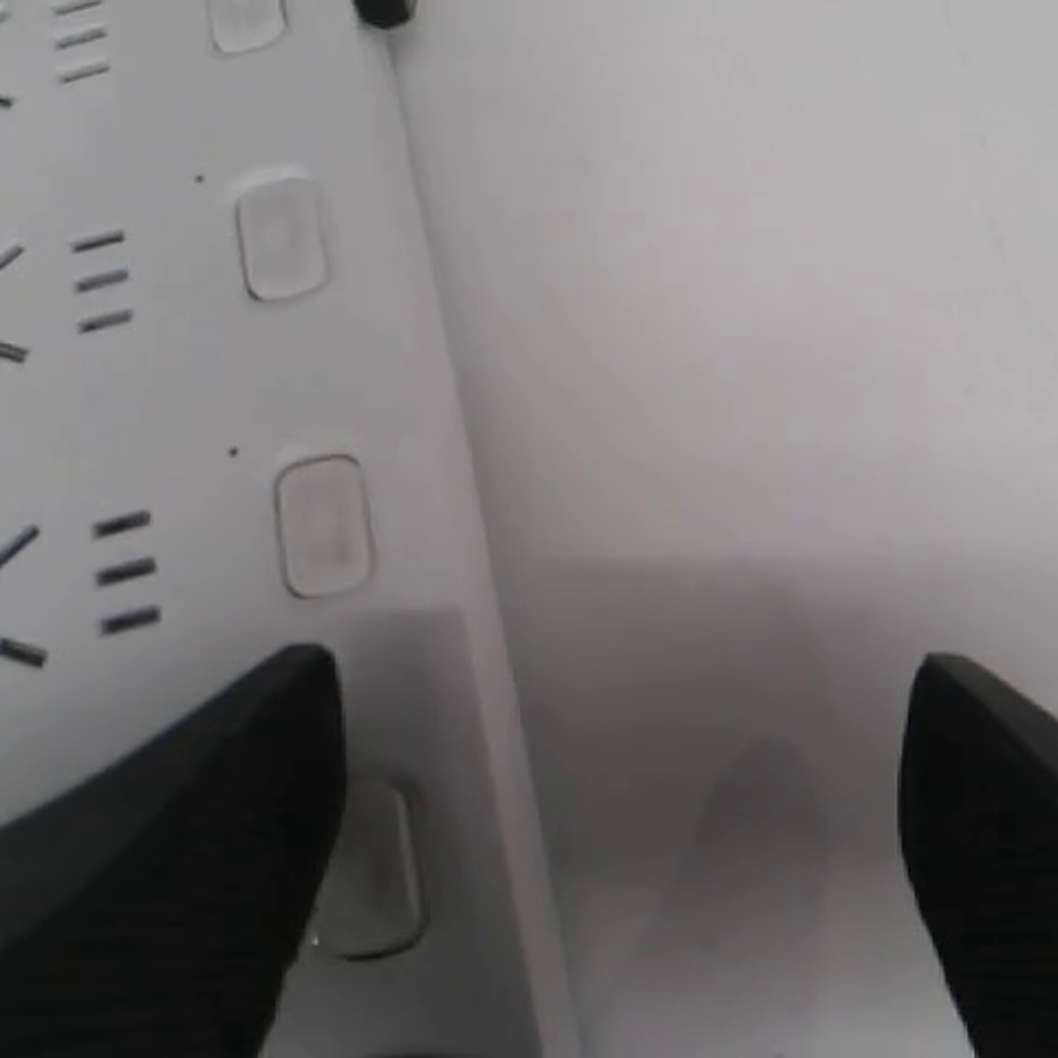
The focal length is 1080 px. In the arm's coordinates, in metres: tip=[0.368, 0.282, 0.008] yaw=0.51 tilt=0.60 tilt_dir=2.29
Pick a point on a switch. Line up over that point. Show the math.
Switch: pixel (371, 871)
Where the gripper would land: (640, 779)
Offset right in the picture ≈ -0.027 m
Offset up in the picture ≈ -0.009 m
Picture right, in the arm's axes = (cos(yaw), sin(yaw)) = (cos(0.51), sin(0.51)) = (0.873, 0.488)
Picture up, in the arm's axes = (-sin(yaw), cos(yaw)) = (-0.488, 0.873)
Move = offset right × picture right + offset up × picture up = -0.027 × (0.873, 0.488) + (-0.009) × (-0.488, 0.873) = (-0.019, -0.021) m
Target = tip + move = (0.368, 0.282) + (-0.019, -0.021) = (0.349, 0.261) m
Distance to move = √((-0.019)² + (-0.021)²) = 0.028 m
Lined up before the move (within 0.02 m)? 0.028 ≥ 0.02, so no
